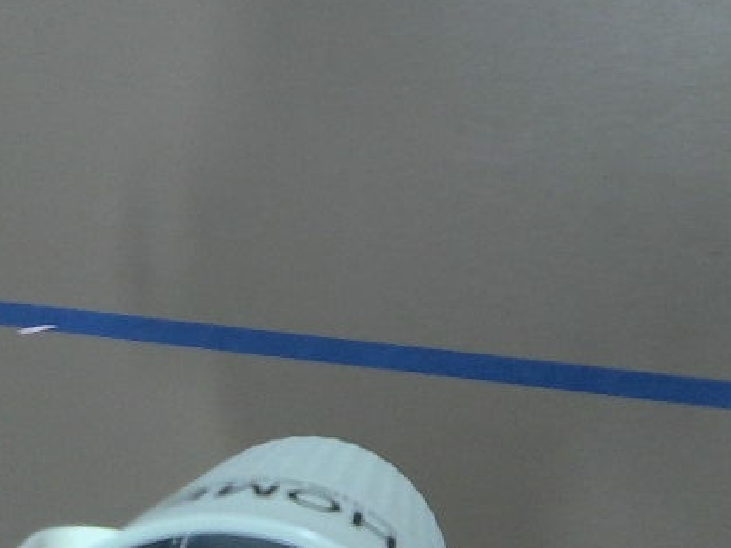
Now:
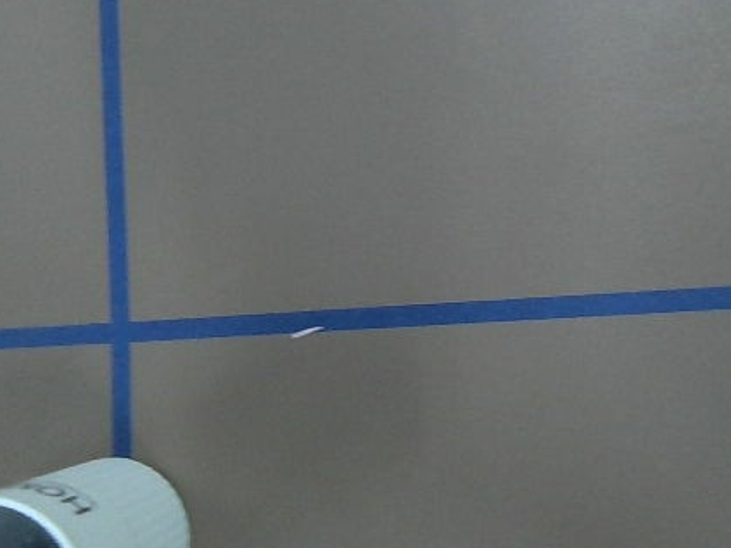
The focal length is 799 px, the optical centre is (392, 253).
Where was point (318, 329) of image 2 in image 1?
[51, 328]
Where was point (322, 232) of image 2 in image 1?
[76, 220]
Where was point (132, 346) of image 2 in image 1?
out of view
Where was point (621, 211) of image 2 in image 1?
[402, 252]
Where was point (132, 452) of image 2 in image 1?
out of view
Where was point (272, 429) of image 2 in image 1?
out of view
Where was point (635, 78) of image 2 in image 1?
[444, 105]
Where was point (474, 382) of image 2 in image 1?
[207, 418]
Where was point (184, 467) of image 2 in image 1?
out of view
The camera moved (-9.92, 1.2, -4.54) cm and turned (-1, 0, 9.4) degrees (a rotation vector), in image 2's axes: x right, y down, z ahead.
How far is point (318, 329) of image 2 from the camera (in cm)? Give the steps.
Match in image 1: (51, 328)
Lens distortion: small
Without the rotation = (51, 328) rotated by (1, 0, -9.4) degrees = (67, 369)
Parallax in x = 67 - 318 = -251 px
Pixels from centre = 67 - 392 = -325 px
Depth = (focal length · move right - pixels from centre · move ahead) / parallax = (799 · (-9.92) - (-325) · (-4.54)) / (-251) = (-7926.08 - 1475.5) / (-251) = -9401.58 / (-251) = 37.5 cm
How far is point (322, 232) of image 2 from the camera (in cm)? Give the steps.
Match in image 1: (76, 220)
Lens distortion: small
Without the rotation = (76, 220) rotated by (1, 0, -9.4) degrees = (74, 258)
Parallax in x = 74 - 322 = -248 px
Pixels from centre = 74 - 392 = -318 px
Depth = (focal length · move right - pixels from centre · move ahead) / parallax = (799 · (-9.92) - (-318) · (-4.54)) / (-248) = (-7926.08 - 1443.72) / (-248) = -9369.8 / (-248) = 37.8 cm
